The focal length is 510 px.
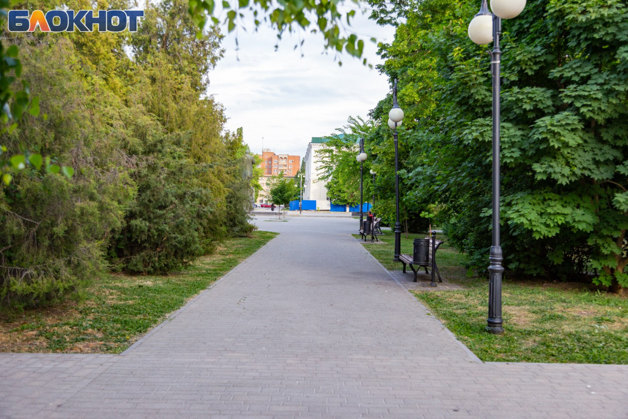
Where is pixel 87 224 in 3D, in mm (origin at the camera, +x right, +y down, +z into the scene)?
(-3166, 205, 7184)

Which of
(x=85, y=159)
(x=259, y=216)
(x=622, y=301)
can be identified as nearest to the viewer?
(x=85, y=159)

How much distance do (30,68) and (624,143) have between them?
9.68m

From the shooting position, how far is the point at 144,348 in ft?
19.8

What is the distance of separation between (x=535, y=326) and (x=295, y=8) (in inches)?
241

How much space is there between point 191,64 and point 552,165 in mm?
18981

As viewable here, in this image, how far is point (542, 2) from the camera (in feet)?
34.0

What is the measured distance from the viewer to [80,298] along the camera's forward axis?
295 inches

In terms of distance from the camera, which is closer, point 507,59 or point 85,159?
point 85,159

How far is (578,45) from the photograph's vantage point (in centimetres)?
959

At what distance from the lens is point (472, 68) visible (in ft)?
34.3

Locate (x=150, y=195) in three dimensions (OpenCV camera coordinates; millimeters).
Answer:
(-3567, -297, 11203)

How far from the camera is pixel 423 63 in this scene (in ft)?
58.2

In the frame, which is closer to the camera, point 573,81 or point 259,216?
point 573,81

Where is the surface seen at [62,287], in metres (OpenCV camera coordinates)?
(-3.34, 1.04, 6.80)

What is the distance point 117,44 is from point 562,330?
1725 centimetres

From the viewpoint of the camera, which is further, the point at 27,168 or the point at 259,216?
the point at 259,216

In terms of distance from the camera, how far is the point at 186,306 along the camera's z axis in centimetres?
856

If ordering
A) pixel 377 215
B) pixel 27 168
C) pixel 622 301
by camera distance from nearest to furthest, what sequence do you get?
pixel 27 168 → pixel 622 301 → pixel 377 215

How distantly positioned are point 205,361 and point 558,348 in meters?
4.20

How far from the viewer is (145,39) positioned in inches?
963

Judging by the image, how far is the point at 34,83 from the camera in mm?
6500

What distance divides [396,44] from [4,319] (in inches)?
658
